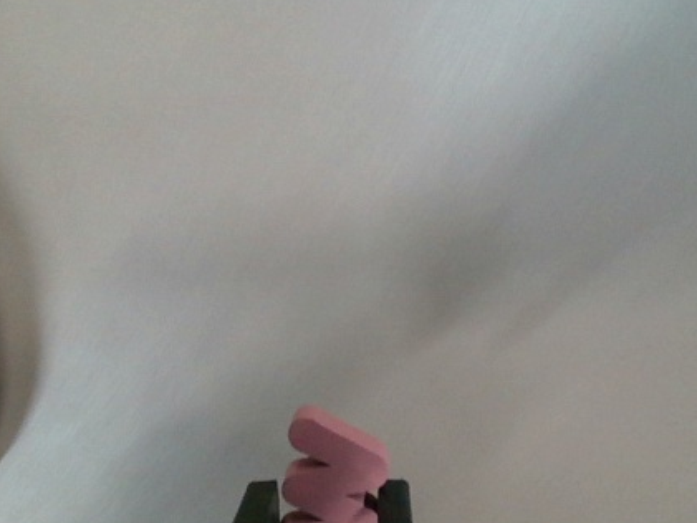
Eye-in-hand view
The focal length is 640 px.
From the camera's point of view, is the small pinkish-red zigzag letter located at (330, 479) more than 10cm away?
Yes

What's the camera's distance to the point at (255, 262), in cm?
23.6cm, roughly.

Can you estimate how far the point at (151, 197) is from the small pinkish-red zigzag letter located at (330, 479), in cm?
Straight line: 13.1cm.

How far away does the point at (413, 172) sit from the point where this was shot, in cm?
I'd say 22.8cm.

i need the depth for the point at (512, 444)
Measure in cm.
24.0cm from the camera.

